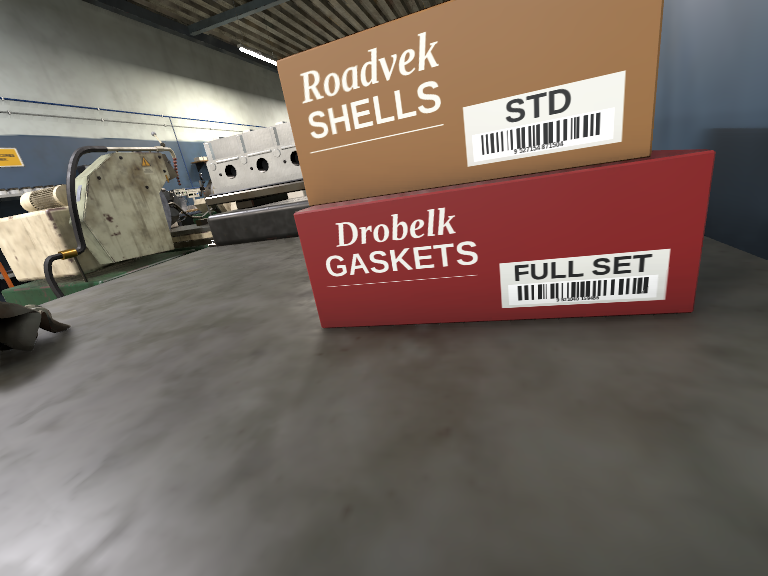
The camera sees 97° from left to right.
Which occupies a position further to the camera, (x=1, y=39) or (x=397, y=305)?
(x=1, y=39)

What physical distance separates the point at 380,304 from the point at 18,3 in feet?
22.821

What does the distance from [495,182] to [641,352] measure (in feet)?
0.388

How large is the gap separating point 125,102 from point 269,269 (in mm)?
6911

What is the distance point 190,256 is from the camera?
751 mm

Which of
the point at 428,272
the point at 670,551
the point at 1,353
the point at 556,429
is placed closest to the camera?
the point at 670,551

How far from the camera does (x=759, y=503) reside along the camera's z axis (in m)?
0.099

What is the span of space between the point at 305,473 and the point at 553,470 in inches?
3.65

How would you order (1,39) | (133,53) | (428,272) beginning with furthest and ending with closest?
(133,53) > (1,39) > (428,272)

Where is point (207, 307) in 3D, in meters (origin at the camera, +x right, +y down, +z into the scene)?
(-0.191, 0.021, 0.371)

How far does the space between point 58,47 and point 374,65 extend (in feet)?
22.641

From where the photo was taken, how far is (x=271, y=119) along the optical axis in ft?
29.702

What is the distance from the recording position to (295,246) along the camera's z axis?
2.125 ft

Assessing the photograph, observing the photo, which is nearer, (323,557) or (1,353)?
(323,557)

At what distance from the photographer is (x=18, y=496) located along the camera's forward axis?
0.151m

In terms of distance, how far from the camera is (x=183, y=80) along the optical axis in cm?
647.1

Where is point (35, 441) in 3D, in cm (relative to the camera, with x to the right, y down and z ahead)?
(-19.1, 8.4, 18.8)

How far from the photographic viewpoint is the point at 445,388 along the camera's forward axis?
0.172 meters

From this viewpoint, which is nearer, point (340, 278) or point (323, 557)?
point (323, 557)

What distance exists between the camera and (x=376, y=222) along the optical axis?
225 millimetres

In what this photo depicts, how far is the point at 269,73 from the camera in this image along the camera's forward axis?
29.822 feet

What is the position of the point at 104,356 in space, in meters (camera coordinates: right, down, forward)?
(-0.235, 0.057, 0.287)

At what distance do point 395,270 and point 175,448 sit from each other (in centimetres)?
15.6
